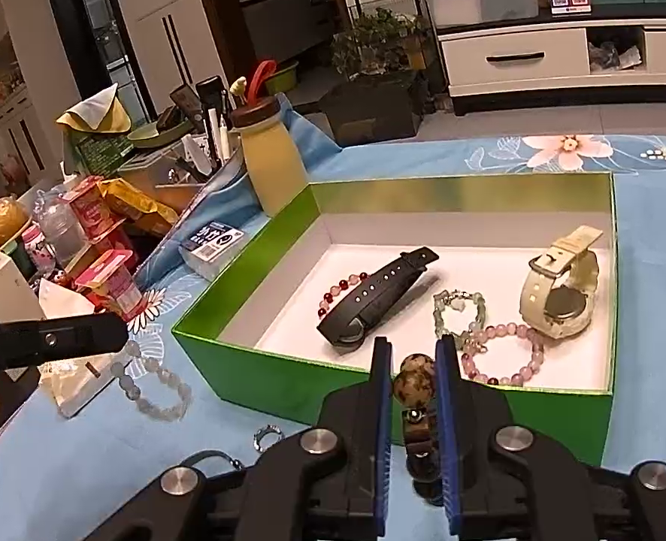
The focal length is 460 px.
| pixel column 241, row 152 distance to camera (m) | 0.6 |
| pixel column 552, row 391 camera distance (m) | 0.2 |
| nearer of pixel column 455, row 89 and pixel column 286, row 19 | pixel column 455, row 89 |
| deeper of pixel column 592, row 385 and pixel column 422, row 137 | pixel column 422, row 137 |
| pixel column 337, row 46 depth (from camera) (m) | 1.9 |
| spatial distance pixel column 286, row 19 to pixel column 455, row 89 (m) | 2.0 |
